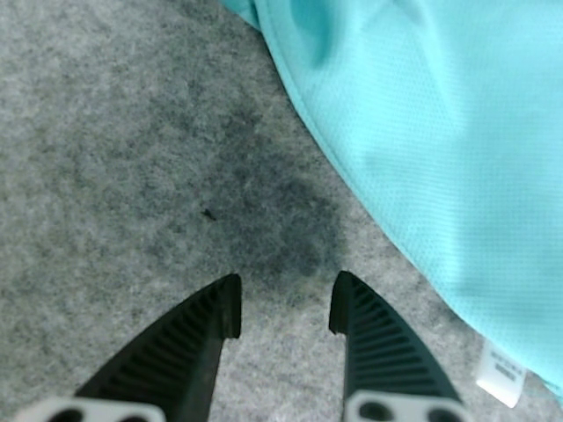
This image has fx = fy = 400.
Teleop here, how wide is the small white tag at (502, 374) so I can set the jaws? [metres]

0.019 m

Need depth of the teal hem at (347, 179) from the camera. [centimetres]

13.6 cm

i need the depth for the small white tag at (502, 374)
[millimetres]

139 mm

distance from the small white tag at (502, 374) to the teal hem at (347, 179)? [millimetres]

87 mm

